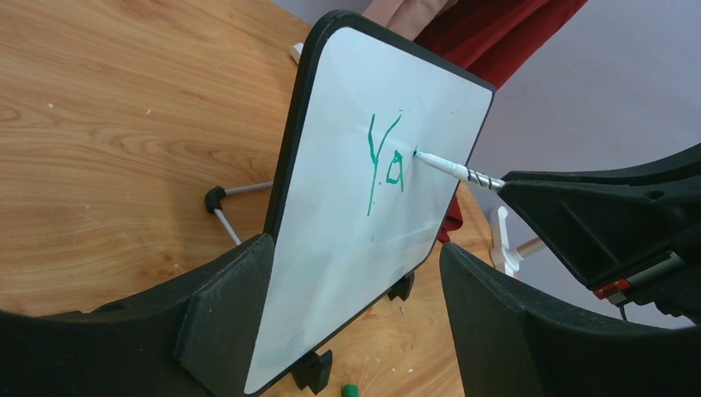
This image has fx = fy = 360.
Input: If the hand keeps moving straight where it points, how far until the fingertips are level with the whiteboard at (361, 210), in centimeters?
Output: 5.5 centimeters
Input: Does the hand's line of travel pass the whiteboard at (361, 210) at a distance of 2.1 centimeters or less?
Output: no
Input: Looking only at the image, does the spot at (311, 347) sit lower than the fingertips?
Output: yes
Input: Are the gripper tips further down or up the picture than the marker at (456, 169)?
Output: down
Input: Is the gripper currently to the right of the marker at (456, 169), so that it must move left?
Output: no
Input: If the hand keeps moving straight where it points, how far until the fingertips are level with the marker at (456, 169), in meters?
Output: 0.092 meters
